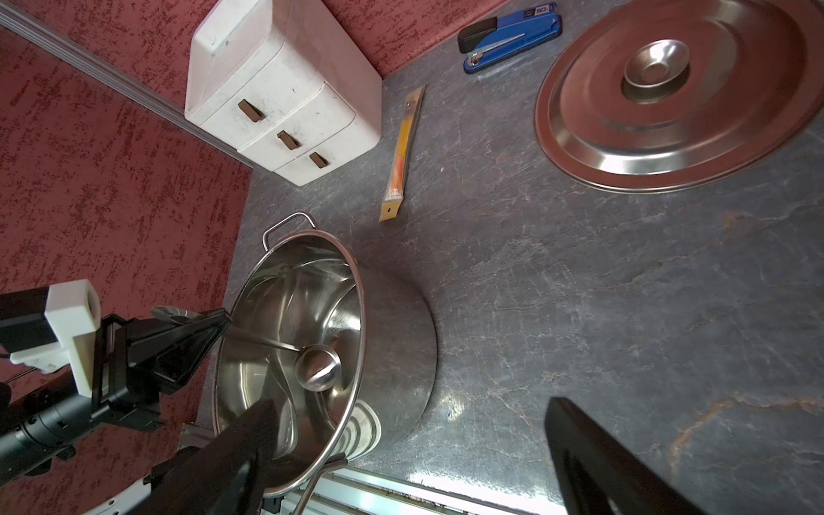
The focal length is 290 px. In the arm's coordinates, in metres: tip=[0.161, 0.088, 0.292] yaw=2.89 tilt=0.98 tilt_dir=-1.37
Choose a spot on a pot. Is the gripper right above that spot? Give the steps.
Pot: pixel (313, 297)
Spot straight below the gripper: (551, 391)
Gap right in the image ≈ -0.337 m
Gap up in the image ≈ 0.126 m
Image right, in the arm's axes = (cos(yaw), sin(yaw)) = (cos(2.89), sin(2.89)) = (-0.969, 0.249)
Image up, in the arm's axes = (-sin(yaw), cos(yaw)) = (-0.249, -0.969)
Move = gap right × image right + gap up × image up = -0.337 × (-0.969, 0.249) + 0.126 × (-0.249, -0.969) = (0.295, -0.206) m
New position = tip + move = (0.161, 0.088) + (0.295, -0.206) = (0.456, -0.118) m
Length of the move = √(0.295² + (-0.206)²) = 0.360 m
Lined up (within 0.02 m)? 0.360 ≥ 0.02, so no
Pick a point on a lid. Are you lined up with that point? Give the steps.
Lid: pixel (685, 86)
Spot straight below the gripper: (551, 391)
Gap right in the image ≈ 0.183 m
Gap up in the image ≈ 0.289 m
Image right, in the arm's axes = (cos(yaw), sin(yaw)) = (cos(2.89), sin(2.89)) = (-0.969, 0.249)
Image up, in the arm's axes = (-sin(yaw), cos(yaw)) = (-0.249, -0.969)
Move = gap right × image right + gap up × image up = 0.183 × (-0.969, 0.249) + 0.289 × (-0.249, -0.969) = (-0.249, -0.234) m
New position = tip + move = (0.161, 0.088) + (-0.249, -0.234) = (-0.088, -0.146) m
Length of the move = √((-0.249)² + (-0.234)²) = 0.342 m
Lined up (within 0.02 m)? 0.342 ≥ 0.02, so no
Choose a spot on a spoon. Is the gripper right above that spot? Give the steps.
Spoon: pixel (319, 360)
Spot straight below the gripper: (551, 391)
Gap right in the image ≈ -0.325 m
Gap up in the image ≈ 0.033 m
Image right, in the arm's axes = (cos(yaw), sin(yaw)) = (cos(2.89), sin(2.89)) = (-0.969, 0.249)
Image up, in the arm's axes = (-sin(yaw), cos(yaw)) = (-0.249, -0.969)
Move = gap right × image right + gap up × image up = -0.325 × (-0.969, 0.249) + 0.033 × (-0.249, -0.969) = (0.307, -0.113) m
New position = tip + move = (0.161, 0.088) + (0.307, -0.113) = (0.468, -0.025) m
Length of the move = √(0.307² + (-0.113)²) = 0.327 m
Lined up (within 0.02 m)? 0.327 ≥ 0.02, so no
